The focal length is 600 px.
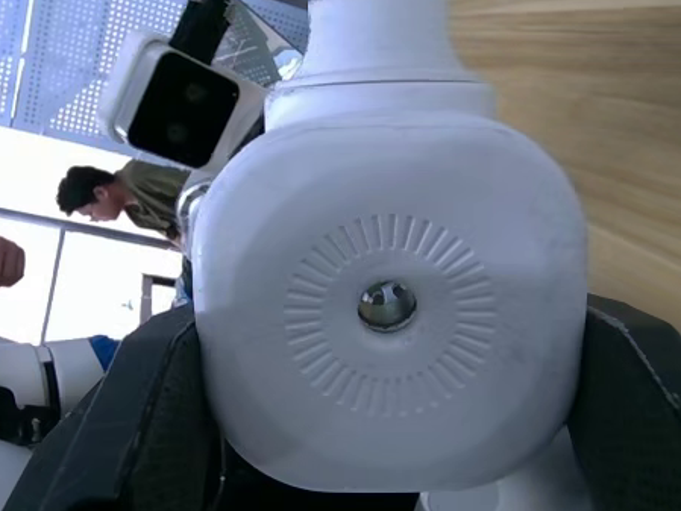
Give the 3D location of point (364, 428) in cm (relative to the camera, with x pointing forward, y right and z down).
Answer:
(8.7, 0.4, 2.5)

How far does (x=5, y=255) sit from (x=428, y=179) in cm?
88.6

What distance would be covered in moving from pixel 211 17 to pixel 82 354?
0.236m

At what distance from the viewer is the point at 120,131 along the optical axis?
233mm

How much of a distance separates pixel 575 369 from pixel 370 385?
0.099 ft

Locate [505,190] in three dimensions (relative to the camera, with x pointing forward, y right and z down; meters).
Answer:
(0.079, 0.022, -0.009)

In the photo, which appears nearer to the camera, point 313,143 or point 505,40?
point 313,143

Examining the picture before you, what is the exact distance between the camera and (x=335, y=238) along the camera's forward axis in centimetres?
8.0

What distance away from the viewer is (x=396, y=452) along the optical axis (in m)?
0.088

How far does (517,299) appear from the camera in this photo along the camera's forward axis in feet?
0.270

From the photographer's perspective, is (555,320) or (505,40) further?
(505,40)

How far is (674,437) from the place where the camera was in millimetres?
64

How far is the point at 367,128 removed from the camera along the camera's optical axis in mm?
77

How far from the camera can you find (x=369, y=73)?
0.275ft

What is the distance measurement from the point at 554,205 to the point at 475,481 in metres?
0.043

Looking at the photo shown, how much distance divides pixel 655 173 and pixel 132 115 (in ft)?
0.990

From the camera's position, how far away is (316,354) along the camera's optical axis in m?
0.084

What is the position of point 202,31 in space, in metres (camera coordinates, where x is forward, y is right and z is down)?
(0.237, -0.056, -0.091)

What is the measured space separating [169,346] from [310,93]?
0.041m

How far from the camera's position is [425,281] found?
0.270 feet

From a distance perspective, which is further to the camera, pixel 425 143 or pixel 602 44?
pixel 602 44
